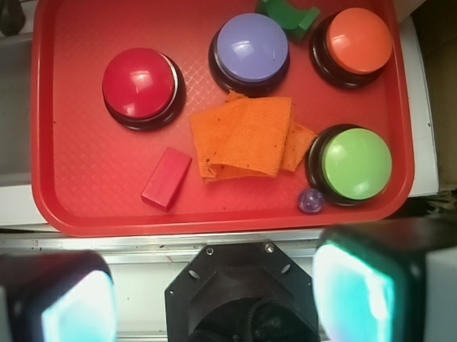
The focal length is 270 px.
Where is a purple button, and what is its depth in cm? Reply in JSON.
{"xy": [252, 51], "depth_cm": 26.8}
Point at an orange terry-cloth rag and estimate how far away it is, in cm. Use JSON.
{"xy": [248, 138], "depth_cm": 25.4}
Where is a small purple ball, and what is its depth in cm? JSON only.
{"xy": [310, 201], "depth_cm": 27.8}
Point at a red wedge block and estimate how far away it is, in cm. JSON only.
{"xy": [167, 178], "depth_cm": 29.1}
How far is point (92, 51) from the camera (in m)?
0.306
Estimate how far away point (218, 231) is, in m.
0.292
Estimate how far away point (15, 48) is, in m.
0.315
